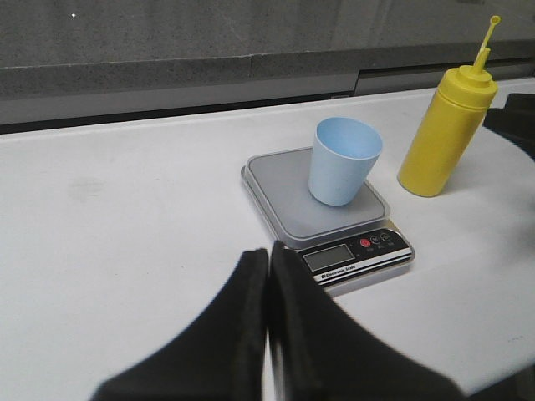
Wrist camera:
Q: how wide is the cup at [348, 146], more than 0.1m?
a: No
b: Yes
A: a
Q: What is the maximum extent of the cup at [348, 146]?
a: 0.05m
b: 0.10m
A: b
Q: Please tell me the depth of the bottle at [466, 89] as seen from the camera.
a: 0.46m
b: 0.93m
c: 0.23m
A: a
